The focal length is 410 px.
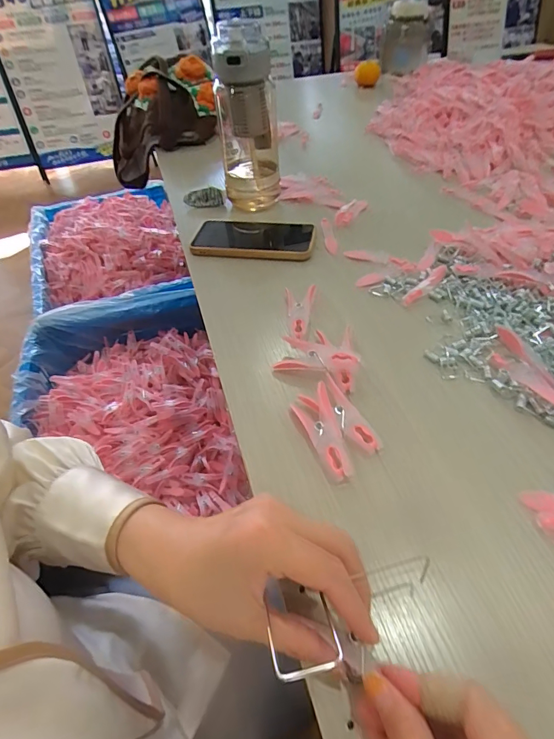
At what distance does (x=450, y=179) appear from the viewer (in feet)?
2.039

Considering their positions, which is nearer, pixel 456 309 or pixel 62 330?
pixel 456 309

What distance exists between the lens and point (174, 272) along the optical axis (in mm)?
1156

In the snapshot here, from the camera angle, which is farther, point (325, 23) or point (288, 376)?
point (325, 23)

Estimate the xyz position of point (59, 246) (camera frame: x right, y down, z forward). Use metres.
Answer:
(-0.642, -0.363, 1.211)

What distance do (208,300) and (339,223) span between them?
20.3cm

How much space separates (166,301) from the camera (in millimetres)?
1025

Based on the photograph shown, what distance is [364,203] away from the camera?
58.4 cm

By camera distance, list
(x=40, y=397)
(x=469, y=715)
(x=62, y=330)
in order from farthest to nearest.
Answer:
(x=62, y=330)
(x=40, y=397)
(x=469, y=715)

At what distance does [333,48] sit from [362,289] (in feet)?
7.149

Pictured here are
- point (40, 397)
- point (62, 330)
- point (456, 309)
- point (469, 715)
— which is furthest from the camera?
point (62, 330)

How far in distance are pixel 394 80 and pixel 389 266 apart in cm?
79.4

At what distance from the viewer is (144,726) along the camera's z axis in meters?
0.268

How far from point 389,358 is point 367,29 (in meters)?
2.391

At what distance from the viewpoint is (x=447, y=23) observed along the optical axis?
6.663 feet

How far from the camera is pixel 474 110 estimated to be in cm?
71.4

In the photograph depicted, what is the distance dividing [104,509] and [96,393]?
64.6cm

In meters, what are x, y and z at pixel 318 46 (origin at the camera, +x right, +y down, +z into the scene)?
(0.214, -1.677, 2.125)

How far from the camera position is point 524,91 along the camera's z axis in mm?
764

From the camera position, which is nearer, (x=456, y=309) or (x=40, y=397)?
(x=456, y=309)

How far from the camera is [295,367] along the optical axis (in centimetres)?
37.7

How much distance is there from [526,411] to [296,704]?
36.7 cm

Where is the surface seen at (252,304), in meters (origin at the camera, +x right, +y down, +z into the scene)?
(-0.030, -0.079, 0.499)
